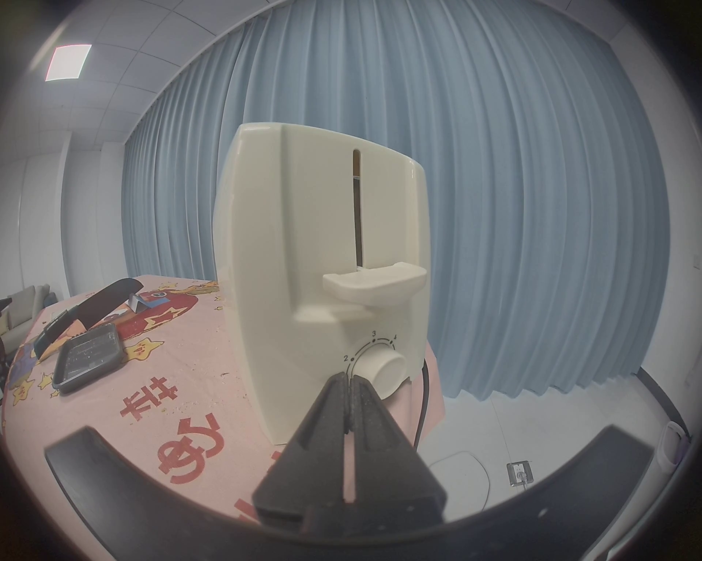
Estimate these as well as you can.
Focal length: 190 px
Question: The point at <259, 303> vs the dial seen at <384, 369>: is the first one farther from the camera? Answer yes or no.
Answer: No.

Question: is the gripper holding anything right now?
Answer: it doesn't look like it's holding anything, its jaws are closed with the tips right by the toaster's knob.

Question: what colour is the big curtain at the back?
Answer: light blue

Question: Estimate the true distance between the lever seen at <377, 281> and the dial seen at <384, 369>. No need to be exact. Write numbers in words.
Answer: Forty-seven millimetres.

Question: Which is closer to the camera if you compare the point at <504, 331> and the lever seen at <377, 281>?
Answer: The lever seen at <377, 281>.

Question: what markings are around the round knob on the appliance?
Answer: there are small dark numbers, like 2, 3 and 4, with dots around it.

